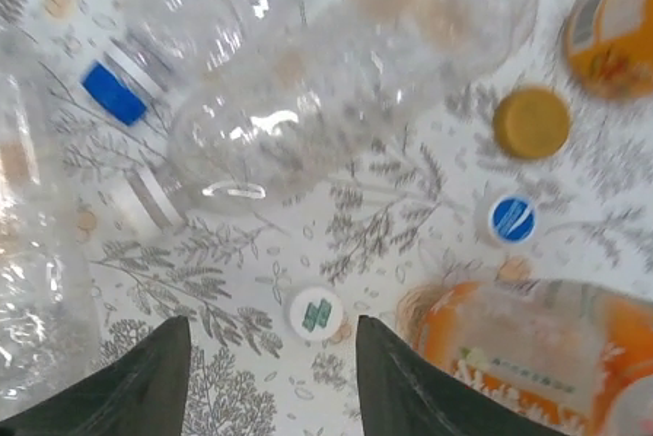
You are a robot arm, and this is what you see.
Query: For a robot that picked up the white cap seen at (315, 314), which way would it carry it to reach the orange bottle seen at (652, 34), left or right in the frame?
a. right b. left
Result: a.
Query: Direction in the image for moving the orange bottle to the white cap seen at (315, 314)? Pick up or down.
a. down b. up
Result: a.
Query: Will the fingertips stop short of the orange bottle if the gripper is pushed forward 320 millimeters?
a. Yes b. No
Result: b.
